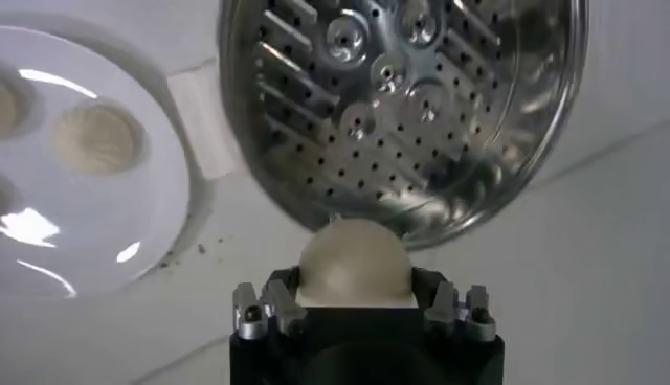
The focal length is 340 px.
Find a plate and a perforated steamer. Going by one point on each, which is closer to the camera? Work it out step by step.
Plate: pixel (63, 224), depth ≈ 43.5 cm
Perforated steamer: pixel (419, 95), depth ≈ 32.6 cm
Depths: 32.6 < 43.5
Closer to the camera: perforated steamer
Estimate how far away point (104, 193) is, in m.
0.432
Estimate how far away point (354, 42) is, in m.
0.298
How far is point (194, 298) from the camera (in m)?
0.514
